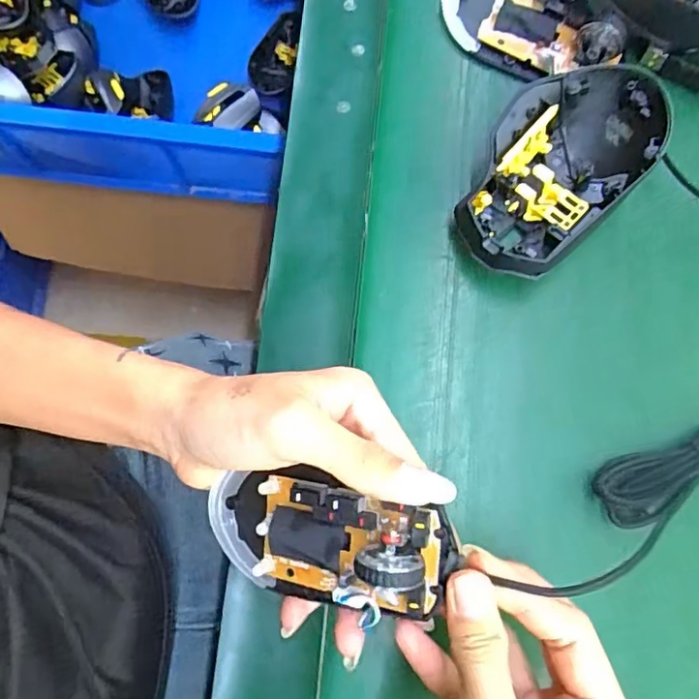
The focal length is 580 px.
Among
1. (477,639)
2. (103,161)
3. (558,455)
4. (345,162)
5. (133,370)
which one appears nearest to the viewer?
(477,639)

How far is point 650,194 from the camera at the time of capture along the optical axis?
0.324 m

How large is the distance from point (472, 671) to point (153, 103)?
0.688m

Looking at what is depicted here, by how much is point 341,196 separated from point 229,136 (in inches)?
10.79

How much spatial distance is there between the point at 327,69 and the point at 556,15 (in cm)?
13.6

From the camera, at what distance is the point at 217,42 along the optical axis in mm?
750

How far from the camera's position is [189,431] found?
23.7 centimetres

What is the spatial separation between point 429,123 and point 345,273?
10.4cm

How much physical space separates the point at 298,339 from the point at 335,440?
3.74 inches

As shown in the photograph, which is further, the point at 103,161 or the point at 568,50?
the point at 103,161

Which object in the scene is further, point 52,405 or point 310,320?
point 310,320

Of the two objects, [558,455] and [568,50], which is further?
[568,50]

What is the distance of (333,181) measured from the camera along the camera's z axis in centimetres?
33.0

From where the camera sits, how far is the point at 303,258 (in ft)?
1.045

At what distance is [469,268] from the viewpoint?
1.047 ft

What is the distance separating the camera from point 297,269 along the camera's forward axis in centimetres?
31.7

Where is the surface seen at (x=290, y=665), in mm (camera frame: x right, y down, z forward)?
(-27, 148, 270)

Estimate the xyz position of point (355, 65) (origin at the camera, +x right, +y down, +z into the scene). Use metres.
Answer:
(0.004, -0.168, 0.340)

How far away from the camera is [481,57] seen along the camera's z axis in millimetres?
341

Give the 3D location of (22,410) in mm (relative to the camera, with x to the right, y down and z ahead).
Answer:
(-159, 30, 281)

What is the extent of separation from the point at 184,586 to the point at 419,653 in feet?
0.665

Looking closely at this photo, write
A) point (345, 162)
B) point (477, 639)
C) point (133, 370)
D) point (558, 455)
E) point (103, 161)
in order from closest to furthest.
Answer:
1. point (477, 639)
2. point (133, 370)
3. point (558, 455)
4. point (345, 162)
5. point (103, 161)

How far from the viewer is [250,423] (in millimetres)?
223
